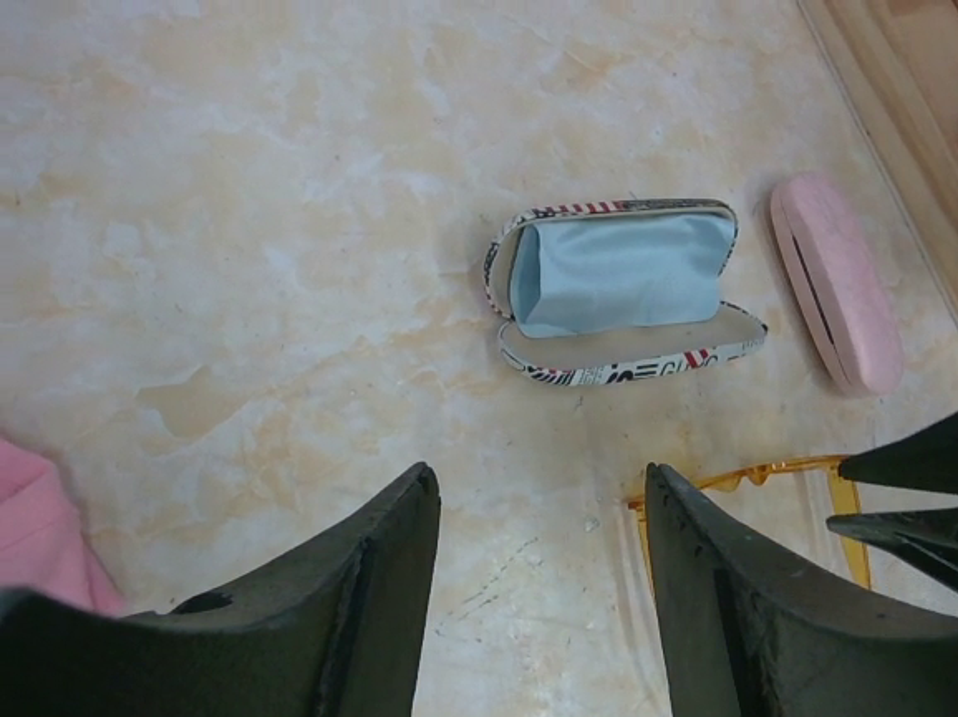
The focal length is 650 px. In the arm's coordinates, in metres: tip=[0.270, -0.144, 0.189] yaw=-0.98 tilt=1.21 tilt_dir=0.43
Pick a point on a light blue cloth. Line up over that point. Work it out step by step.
Light blue cloth: at (587, 277)
Going straight down, the gripper lands at: (398, 540)
Offset right in the image ~ 0.081 m
Offset up in the image ~ 0.133 m
Image right, in the arm's axes = (cos(yaw), sin(yaw)) = (cos(-0.98), sin(-0.98)) = (0.557, -0.830)
Image up, in the arm's axes = (-sin(yaw), cos(yaw)) = (0.830, 0.557)
Move = offset right * image right + offset up * image up = 0.081 * (0.557, -0.830) + 0.133 * (0.830, 0.557) = (0.156, 0.007) m
New position = tip + move = (0.270, -0.144) + (0.156, 0.007) = (0.426, -0.137) m
Length of the move = sqrt(0.156**2 + 0.007**2) = 0.156 m
Lined up before moving (within 0.02 m)? 0.156 >= 0.02, so no
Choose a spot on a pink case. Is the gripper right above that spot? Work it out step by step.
Pink case: at (841, 297)
Going straight down, the gripper lands at: (398, 540)
Offset right in the image ~ 0.265 m
Offset up in the image ~ 0.160 m
Image right, in the arm's axes = (cos(yaw), sin(yaw)) = (cos(-0.98), sin(-0.98)) = (0.557, -0.830)
Image up, in the arm's axes = (-sin(yaw), cos(yaw)) = (0.830, 0.557)
Move = offset right * image right + offset up * image up = 0.265 * (0.557, -0.830) + 0.160 * (0.830, 0.557) = (0.280, -0.131) m
New position = tip + move = (0.270, -0.144) + (0.280, -0.131) = (0.550, -0.275) m
Length of the move = sqrt(0.280**2 + (-0.131)**2) = 0.309 m
Lined up (within 0.02 m)? 0.309 >= 0.02, so no
